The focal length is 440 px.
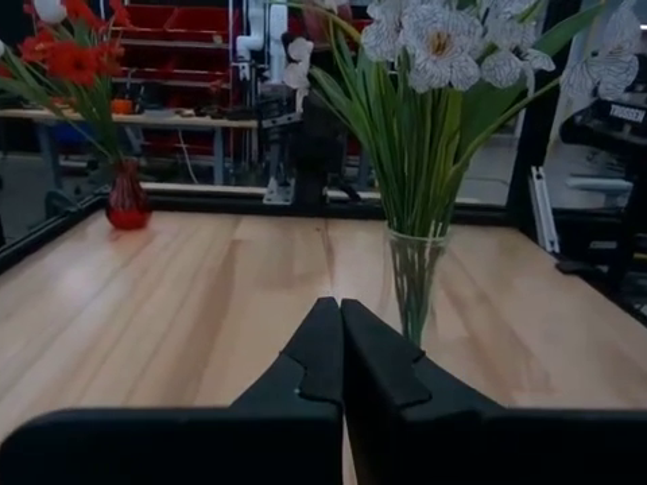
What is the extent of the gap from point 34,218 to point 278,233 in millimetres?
3194

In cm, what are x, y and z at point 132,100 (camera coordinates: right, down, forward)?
(-135.5, -101.1, 304.2)

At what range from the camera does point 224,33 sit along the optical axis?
13.274 feet

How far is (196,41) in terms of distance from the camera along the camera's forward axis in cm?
404.4

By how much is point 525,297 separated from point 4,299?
589mm

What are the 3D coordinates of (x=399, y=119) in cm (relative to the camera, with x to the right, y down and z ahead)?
(4.2, -6.9, 24.6)

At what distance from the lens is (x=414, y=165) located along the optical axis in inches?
10.05

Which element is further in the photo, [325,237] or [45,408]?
[325,237]

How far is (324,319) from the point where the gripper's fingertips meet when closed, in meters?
0.018

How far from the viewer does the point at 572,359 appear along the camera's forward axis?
0.416 m

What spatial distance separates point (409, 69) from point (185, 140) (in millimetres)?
3958

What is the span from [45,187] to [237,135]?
197.9cm

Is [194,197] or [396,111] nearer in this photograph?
[396,111]

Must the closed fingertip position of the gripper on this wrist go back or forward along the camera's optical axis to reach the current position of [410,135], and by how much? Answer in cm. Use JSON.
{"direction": "forward", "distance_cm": 13.7}

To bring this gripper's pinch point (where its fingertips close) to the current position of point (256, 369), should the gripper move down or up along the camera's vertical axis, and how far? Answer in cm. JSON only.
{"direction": "down", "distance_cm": 8.9}

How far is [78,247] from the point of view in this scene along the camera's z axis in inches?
23.06

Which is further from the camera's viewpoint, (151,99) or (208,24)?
(208,24)

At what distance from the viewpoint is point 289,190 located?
0.834 m

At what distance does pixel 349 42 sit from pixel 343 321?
200mm

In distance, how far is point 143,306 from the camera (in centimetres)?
45.3

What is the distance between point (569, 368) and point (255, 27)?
2837 mm

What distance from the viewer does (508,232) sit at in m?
0.764

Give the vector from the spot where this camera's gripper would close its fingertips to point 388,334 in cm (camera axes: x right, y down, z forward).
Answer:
(0.7, -0.2, -2.5)

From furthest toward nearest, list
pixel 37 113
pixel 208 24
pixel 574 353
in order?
pixel 208 24, pixel 37 113, pixel 574 353

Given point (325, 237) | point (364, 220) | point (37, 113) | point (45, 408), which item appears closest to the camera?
point (45, 408)

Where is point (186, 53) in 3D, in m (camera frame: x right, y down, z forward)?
(-1.297, -1.795, 4.081)

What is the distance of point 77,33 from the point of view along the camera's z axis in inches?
20.61
